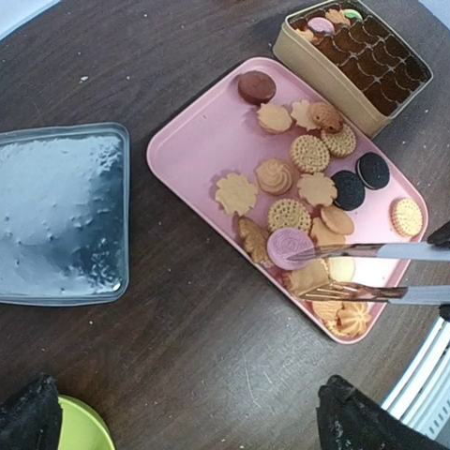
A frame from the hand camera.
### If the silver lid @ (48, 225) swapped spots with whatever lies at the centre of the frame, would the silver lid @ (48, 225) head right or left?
right

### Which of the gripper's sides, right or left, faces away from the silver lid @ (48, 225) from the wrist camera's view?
right

